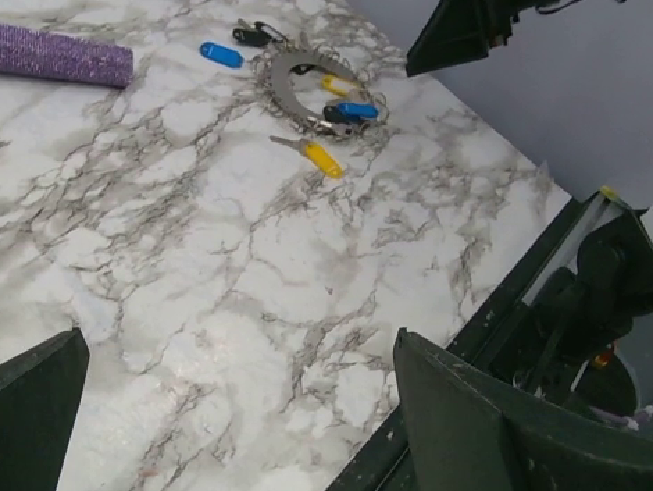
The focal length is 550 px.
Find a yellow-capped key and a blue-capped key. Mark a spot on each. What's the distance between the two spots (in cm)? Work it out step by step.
Yellow-capped key: pixel (306, 148), depth ≈ 57.7 cm
Blue-capped key: pixel (217, 53), depth ≈ 60.8 cm
Offset across the image ≈ 14.9 cm
Depth offset = 60.8 - 57.7 = 3.1 cm
Straight-line distance = √(offset across the image² + depth offset²) = √(14.9² + 3.1²) = 15.2 cm
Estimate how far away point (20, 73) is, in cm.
48.8
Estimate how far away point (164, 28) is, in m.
0.609
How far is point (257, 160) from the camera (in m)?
0.543
